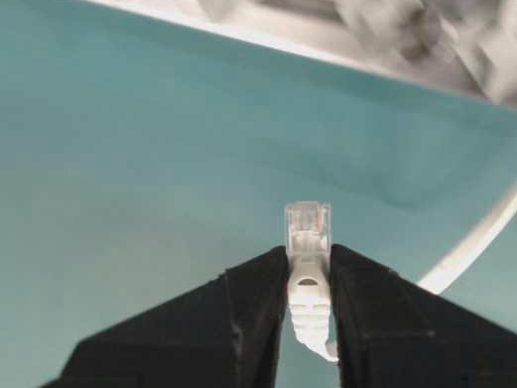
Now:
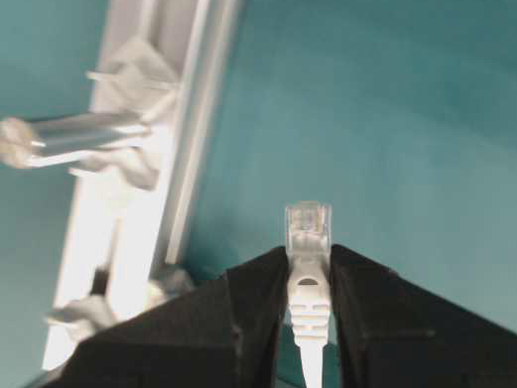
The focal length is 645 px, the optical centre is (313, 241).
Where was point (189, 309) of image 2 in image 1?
on the gripper
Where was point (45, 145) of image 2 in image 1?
out of view
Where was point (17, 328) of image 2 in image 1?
out of view
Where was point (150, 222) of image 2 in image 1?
out of view
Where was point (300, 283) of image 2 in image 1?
moved
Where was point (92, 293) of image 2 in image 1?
out of view
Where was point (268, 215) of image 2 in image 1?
out of view
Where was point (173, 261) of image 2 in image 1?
out of view
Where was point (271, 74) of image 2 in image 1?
out of view
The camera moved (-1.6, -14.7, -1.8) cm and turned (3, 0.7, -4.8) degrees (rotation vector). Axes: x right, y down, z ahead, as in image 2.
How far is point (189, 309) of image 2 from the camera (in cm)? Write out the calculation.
Match in image 1: it moves with the camera, so can't triangulate
Estimated depth: about 9.8 cm
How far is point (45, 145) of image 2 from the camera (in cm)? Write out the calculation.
Match in image 1: out of view, so can't triangulate
Estimated depth: about 15.4 cm
